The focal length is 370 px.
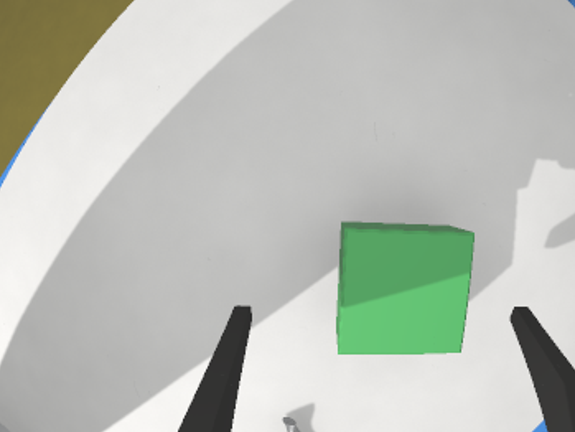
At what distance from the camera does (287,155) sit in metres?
0.169

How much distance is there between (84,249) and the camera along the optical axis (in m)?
0.184

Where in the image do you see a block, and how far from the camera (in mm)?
(402, 287), 134 mm

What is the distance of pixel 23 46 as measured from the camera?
0.845 metres

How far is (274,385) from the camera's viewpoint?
0.177m

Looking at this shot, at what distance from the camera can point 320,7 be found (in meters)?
0.163

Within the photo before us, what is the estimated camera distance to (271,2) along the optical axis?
165mm

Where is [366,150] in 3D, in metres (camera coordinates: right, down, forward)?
(0.036, -0.030, 0.165)

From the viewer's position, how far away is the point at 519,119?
0.156 m

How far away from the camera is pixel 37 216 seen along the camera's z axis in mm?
186

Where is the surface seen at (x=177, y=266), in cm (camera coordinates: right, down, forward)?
(-5.5, 2.5, 17.8)
